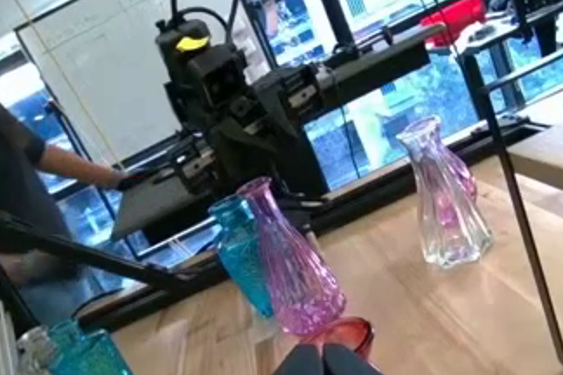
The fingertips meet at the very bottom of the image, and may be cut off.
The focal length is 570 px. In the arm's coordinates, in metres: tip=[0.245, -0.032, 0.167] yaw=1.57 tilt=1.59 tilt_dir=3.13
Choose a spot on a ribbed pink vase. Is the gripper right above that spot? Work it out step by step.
Ribbed pink vase: at (310, 301)
Spot straight below the gripper: below the image
Offset right in the image ~ -0.035 m
Offset up in the image ~ 0.398 m
Image right, in the arm's axes = (cos(yaw), sin(yaw)) = (cos(1.57), sin(1.57)) = (0.001, 1.000)
Image up, in the arm's axes = (-sin(yaw), cos(yaw)) = (-1.000, 0.001)
Move = offset right * image right + offset up * image up = -0.035 * (0.001, 1.000) + 0.398 * (-1.000, 0.001) = (-0.398, -0.035) m
New position = tip + move = (0.245, -0.032) + (-0.398, -0.035) = (-0.153, -0.067) m
Length of the move = sqrt((-0.398)**2 + (-0.035)**2) = 0.400 m
Lined up (within 0.02 m)? 0.400 >= 0.02, so no
